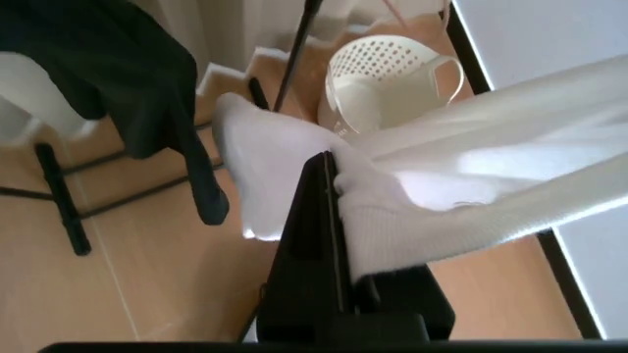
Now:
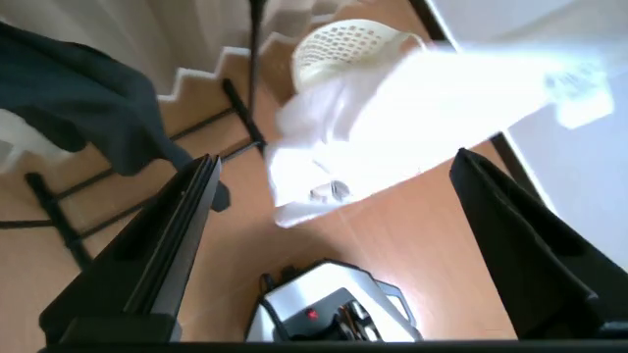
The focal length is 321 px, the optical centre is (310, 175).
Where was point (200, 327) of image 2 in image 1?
[189, 331]
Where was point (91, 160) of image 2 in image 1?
[106, 140]
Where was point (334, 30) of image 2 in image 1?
[372, 44]
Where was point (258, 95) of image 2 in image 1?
[285, 102]
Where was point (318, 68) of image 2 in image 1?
[347, 81]
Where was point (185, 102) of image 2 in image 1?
[210, 98]
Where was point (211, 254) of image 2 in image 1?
[211, 255]
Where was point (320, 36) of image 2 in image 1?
[357, 48]
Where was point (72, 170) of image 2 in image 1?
[84, 147]
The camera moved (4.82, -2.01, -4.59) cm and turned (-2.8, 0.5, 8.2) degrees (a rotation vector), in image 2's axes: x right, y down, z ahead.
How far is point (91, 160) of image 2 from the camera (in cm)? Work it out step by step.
Match in image 1: (106, 140)
Lens distortion: small
Corrected for the turn = (106, 140) rotated by (2.8, -0.5, -8.2) degrees = (97, 154)
Shift in x = 97 - 91 = 6 px, too small to triangulate
Depth ~ 113.3 cm
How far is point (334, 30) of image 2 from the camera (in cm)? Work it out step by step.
Match in image 1: (372, 44)
Lens distortion: small
Corrected for the turn = (372, 44) rotated by (2.8, -0.5, -8.2) degrees = (350, 18)
Shift in x = 350 - 334 = 16 px
Pixels from centre = 350 - 310 = 40 px
Depth = (focal length * move right - pixels from centre * move ahead) / shift = (321 * 4.82 - 40 * (-4.59)) / 16 = (1547.22 - (-183.6)) / 16 = 1730.82 / 16 = 108.2 cm
